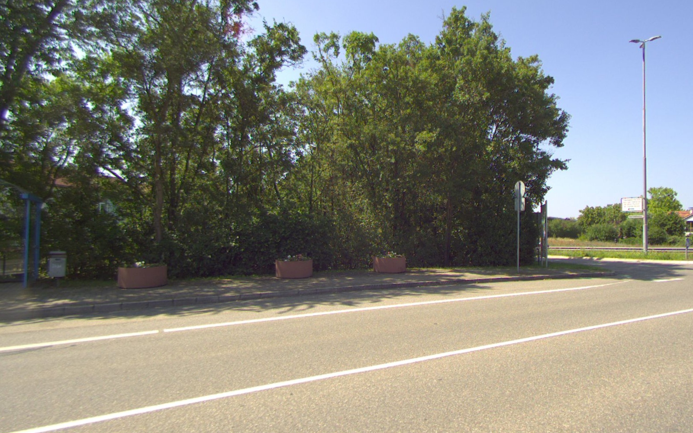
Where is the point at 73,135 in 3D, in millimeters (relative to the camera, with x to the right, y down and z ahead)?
(-7871, -2243, 12708)

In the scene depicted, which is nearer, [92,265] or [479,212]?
[92,265]

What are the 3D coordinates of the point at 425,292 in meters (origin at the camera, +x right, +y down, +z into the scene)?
(1.91, 1.76, 10.26)

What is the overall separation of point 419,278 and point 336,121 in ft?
26.2

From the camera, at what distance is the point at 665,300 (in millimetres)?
8669

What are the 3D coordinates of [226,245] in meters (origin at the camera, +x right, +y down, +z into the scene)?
(-3.95, 0.92, 14.34)

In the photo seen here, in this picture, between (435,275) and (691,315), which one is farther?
(435,275)

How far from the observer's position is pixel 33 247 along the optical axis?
42.2ft

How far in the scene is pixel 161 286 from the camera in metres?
11.0

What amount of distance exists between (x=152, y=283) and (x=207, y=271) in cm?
268

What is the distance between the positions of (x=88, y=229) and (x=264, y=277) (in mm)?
6421

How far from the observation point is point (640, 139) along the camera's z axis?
25.0 meters

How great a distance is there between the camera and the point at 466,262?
19181 millimetres

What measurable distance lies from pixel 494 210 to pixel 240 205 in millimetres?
11319

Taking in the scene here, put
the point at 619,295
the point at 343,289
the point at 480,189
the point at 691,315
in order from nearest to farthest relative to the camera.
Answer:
the point at 691,315
the point at 619,295
the point at 343,289
the point at 480,189

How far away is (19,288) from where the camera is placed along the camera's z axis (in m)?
10.8

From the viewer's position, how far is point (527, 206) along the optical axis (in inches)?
793

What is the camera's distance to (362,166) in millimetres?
19197

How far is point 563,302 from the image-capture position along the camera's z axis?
854 cm

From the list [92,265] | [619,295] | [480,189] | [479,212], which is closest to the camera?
[619,295]

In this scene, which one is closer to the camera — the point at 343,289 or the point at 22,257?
the point at 343,289

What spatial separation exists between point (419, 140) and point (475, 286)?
635 cm

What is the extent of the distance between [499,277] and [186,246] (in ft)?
34.5
